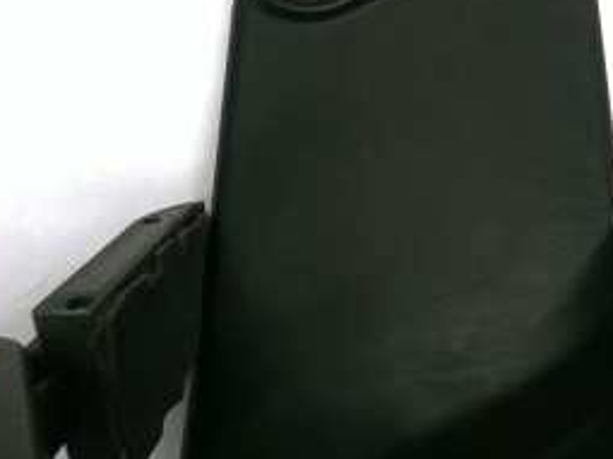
- what's the real distance the point at (217, 378) to the case at (421, 227)
- They're about 1.7 in apart.
- Kindly provide the distance between the point at (508, 56) and the point at (70, 8).
- Just about 4.2 in.
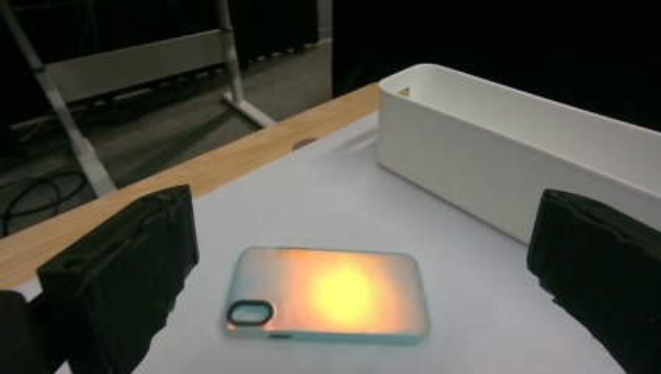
- what's the real distance the phone at (326, 295) to the point at (39, 237)
- They're about 11.4 in apart.
- Kindly provide the distance between the point at (229, 58) and the point at (373, 273).
- Just about 64.6 in.
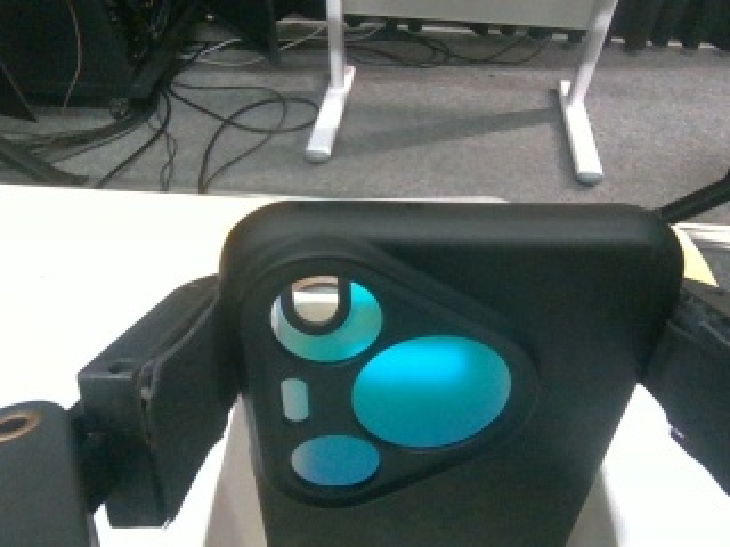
- what's the real distance the black phone case at (445, 365) to the point at (181, 42)
- They're about 75.7 in apart.
- Kindly provide the distance between the point at (53, 386) and the point at (576, 26).
- Just about 62.5 in.
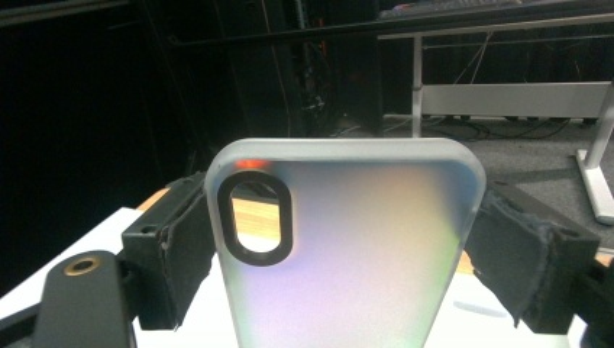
- what's the real distance the point at (60, 154) to the frosted translucent phone case at (362, 254)
- They're about 51.2 in apart.
- Kindly provide the distance between the point at (186, 283) and the point at (115, 222).
- Just about 22.9 in.
